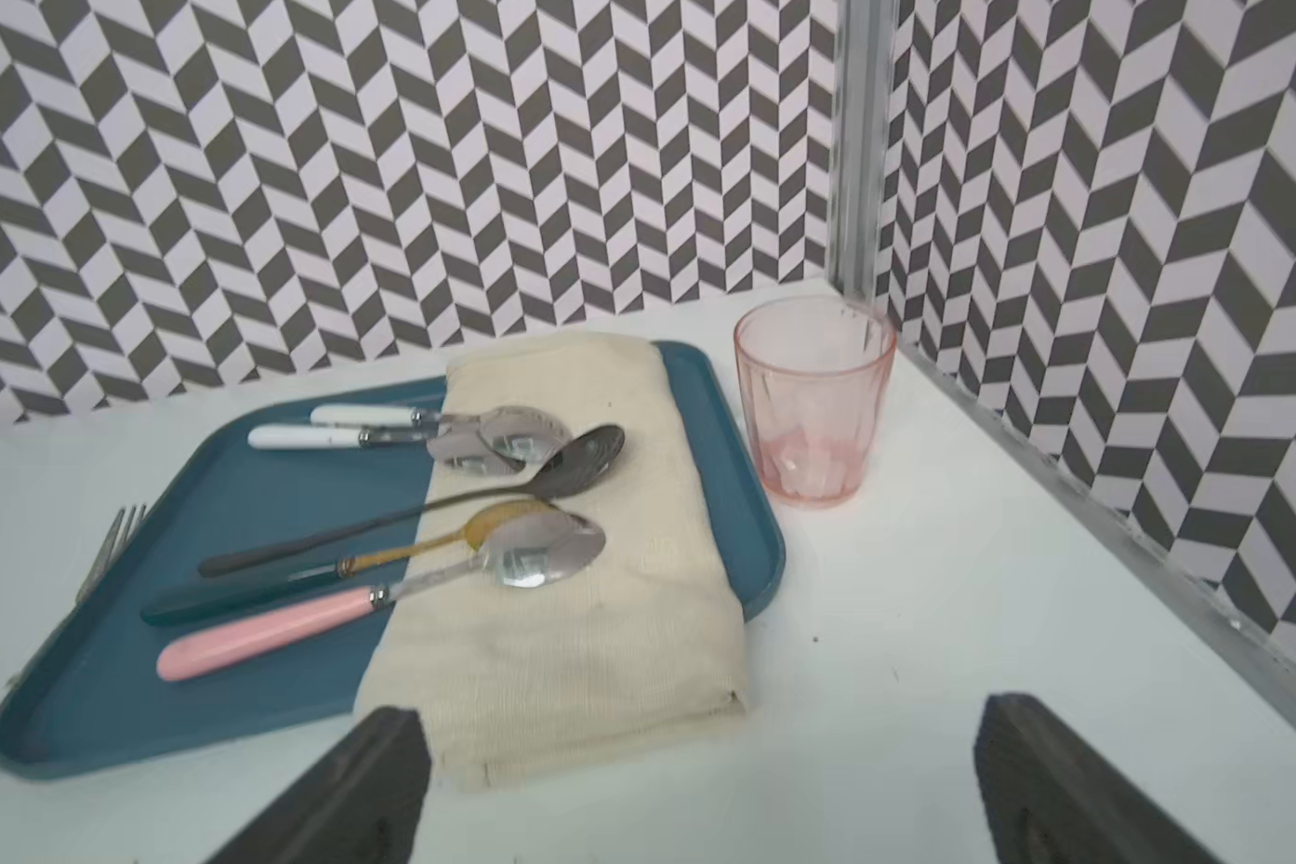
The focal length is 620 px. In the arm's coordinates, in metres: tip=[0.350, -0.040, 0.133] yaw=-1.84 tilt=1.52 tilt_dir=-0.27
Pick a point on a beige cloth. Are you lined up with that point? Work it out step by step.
Beige cloth: at (593, 667)
Spot straight below the gripper: below the image
Gap right in the image ≈ -0.034 m
Gap up in the image ≈ 0.090 m
Image right, in the arm's axes = (cos(yaw), sin(yaw)) = (cos(-1.84), sin(-1.84)) = (-0.266, -0.964)
Image up, in the arm's axes = (-sin(yaw), cos(yaw)) = (0.964, -0.266)
Move = gap right * image right + gap up * image up = -0.034 * (-0.266, -0.964) + 0.090 * (0.964, -0.266) = (0.096, 0.009) m
New position = tip + move = (0.350, -0.040) + (0.096, 0.009) = (0.446, -0.031) m
Distance to move = sqrt(0.096^2 + 0.009^2) = 0.096 m
Lined up (within 0.02 m)? 0.096 >= 0.02, so no
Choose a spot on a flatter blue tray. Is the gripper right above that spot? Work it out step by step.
Flatter blue tray: at (91, 713)
Spot straight below the gripper: below the image
Gap right in the image ≈ -0.240 m
Gap up in the image ≈ 0.094 m
Image right, in the arm's axes = (cos(yaw), sin(yaw)) = (cos(-1.84), sin(-1.84)) = (-0.266, -0.964)
Image up, in the arm's axes = (-sin(yaw), cos(yaw)) = (0.964, -0.266)
Move = gap right * image right + gap up * image up = -0.240 * (-0.266, -0.964) + 0.094 * (0.964, -0.266) = (0.154, 0.206) m
New position = tip + move = (0.350, -0.040) + (0.154, 0.206) = (0.504, 0.166) m
Distance to move = sqrt(0.154^2 + 0.206^2) = 0.257 m
Lined up (within 0.02 m)? 0.257 >= 0.02, so no
